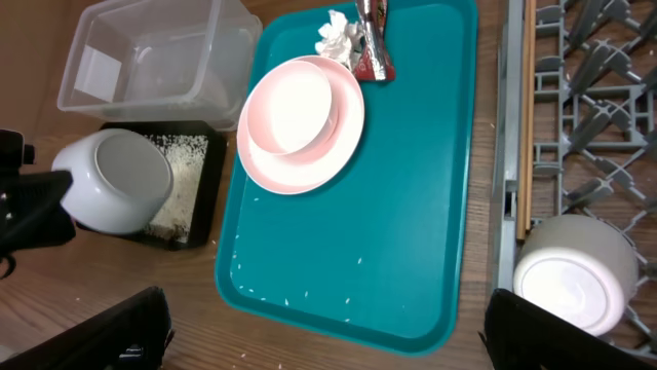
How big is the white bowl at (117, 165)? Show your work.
Real size ~ 10.7 cm
Edges: (77, 219), (144, 138)
Size in pixels = sqrt((144 - 77)**2 + (219 - 138)**2) = 105 px
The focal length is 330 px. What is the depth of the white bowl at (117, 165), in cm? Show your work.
Depth = focal length * real size / size in pixels = 330 * 10.7 / 105 = 33.6 cm
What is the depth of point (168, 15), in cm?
54.3
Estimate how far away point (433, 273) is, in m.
0.341
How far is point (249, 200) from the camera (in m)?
0.458
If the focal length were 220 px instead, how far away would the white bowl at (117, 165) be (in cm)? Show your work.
Depth = focal length * real size / size in pixels = 220 * 10.7 / 105 = 22.4 cm
